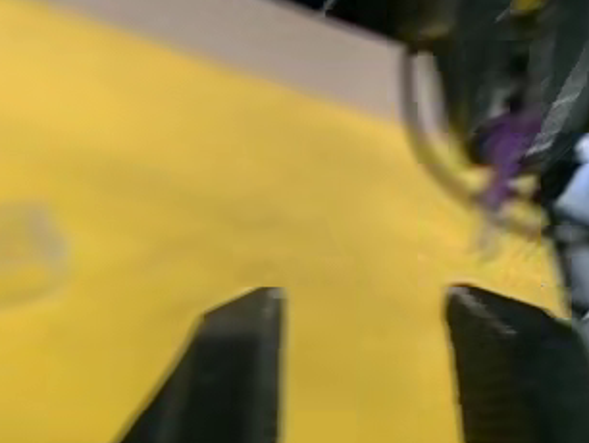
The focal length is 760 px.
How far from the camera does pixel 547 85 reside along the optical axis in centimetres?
12.1

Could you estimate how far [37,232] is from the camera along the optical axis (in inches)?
12.99

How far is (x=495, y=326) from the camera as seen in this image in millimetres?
83

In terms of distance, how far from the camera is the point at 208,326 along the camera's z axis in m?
0.08

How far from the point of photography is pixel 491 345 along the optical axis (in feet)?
0.27
